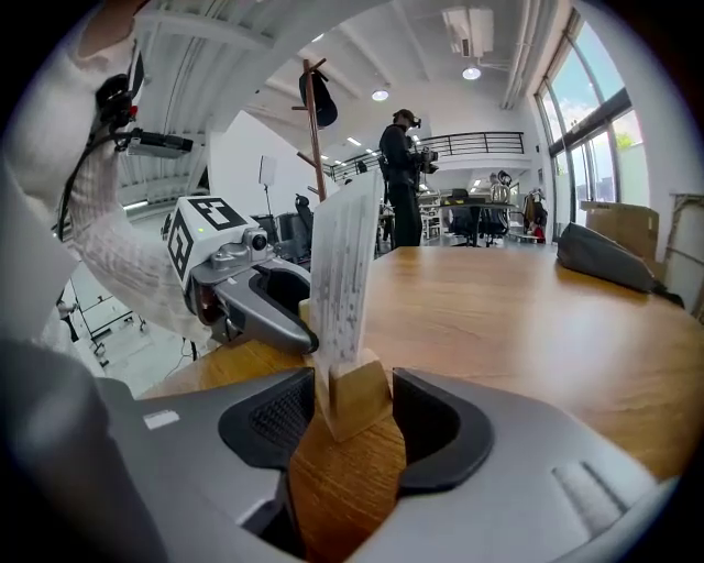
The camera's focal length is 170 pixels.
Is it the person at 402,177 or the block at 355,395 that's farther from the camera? the person
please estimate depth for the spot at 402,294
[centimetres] 29.0 cm
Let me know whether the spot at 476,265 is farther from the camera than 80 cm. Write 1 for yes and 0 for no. 0
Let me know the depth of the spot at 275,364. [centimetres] 16.3 cm
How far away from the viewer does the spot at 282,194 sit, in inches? 121.9 in
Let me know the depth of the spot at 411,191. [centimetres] 141.3 cm
